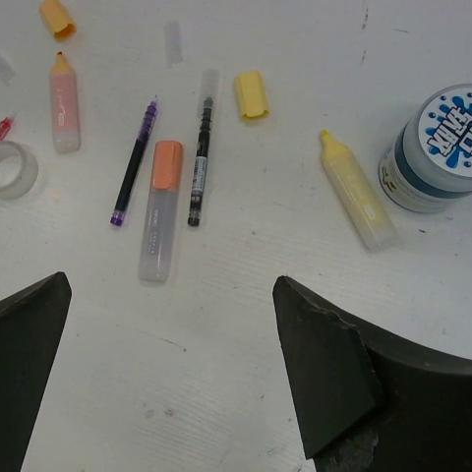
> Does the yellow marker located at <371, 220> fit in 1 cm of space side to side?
No
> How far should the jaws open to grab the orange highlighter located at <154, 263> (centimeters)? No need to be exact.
2 cm or so.
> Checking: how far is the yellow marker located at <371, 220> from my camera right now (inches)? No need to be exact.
Roughly 11 in.
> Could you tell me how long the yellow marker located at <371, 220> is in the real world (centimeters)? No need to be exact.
10 cm.
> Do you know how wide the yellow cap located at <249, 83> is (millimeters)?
Best guess: 24 mm.
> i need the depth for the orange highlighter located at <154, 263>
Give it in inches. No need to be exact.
The orange highlighter located at <154, 263> sits about 12 in away.
